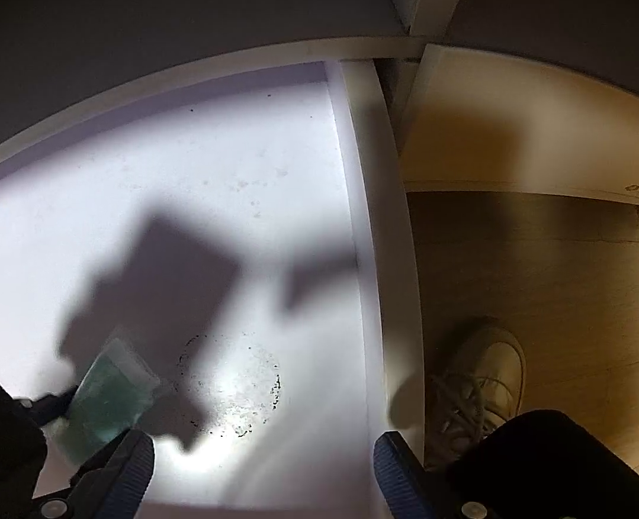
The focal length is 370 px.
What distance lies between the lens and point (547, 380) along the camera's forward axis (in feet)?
1.202

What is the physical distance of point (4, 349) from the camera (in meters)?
0.219

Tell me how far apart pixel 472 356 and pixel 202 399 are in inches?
9.95

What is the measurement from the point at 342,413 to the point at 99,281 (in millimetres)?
196

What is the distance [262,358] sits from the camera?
0.225m

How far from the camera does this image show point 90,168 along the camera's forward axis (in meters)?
0.243

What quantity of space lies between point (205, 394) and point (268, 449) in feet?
0.188

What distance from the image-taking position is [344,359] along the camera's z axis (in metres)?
0.226

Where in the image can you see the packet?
(112, 397)

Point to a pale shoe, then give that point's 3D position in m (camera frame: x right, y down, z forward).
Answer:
[479, 380], at (0.156, 0.106, 0.308)

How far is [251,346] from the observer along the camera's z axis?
8.89 inches

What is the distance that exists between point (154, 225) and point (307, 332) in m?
0.129

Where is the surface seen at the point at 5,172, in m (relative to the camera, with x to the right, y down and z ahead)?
(-0.287, -0.101, 0.243)

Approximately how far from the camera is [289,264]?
0.234 meters

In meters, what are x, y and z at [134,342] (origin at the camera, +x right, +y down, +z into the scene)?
(-0.128, 0.055, 0.223)

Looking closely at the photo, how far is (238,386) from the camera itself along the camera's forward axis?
222 mm

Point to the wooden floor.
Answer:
(591, 309)
